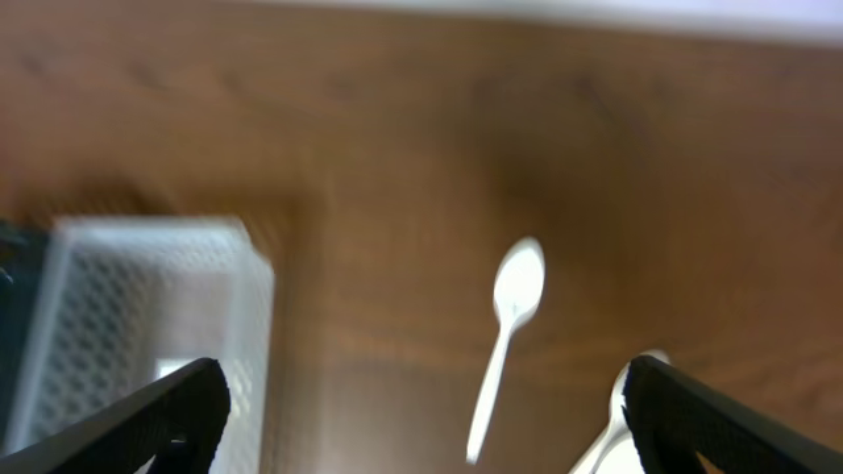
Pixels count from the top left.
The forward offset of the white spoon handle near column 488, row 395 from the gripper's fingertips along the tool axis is 17.8 centimeters.
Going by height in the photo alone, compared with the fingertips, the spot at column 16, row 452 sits lower.
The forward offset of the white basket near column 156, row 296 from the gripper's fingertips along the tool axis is 22.0 centimeters.
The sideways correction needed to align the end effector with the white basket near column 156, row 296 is 21.5 centimeters to the left.
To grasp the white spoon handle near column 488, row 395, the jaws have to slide right.
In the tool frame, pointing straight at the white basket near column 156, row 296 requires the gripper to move down.
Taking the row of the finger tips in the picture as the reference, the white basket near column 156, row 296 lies above it.
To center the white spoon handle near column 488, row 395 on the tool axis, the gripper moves 5.3 centimeters to the right and 17.9 centimeters down.
